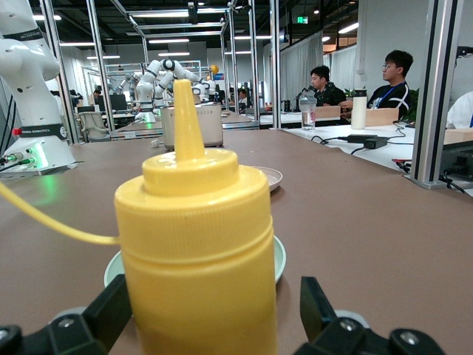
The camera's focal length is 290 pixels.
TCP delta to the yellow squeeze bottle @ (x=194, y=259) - 0 cm to the left, 4 cm up, 7 cm back
